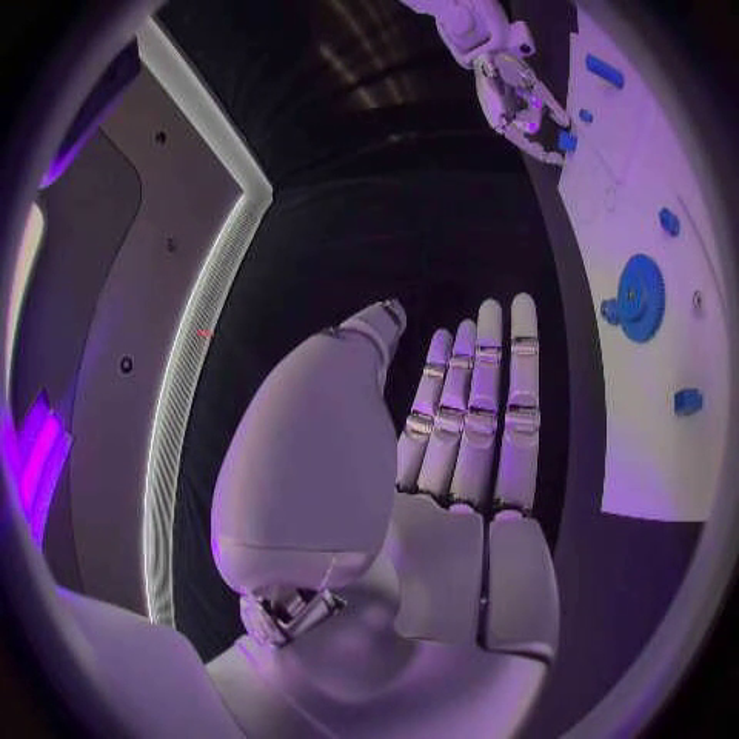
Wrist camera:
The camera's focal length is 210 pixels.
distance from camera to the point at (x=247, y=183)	123.6 cm
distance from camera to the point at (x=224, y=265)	115.3 cm
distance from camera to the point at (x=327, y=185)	111.9 cm
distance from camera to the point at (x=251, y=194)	130.8 cm
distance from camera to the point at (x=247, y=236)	127.6 cm
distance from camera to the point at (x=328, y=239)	91.1 cm
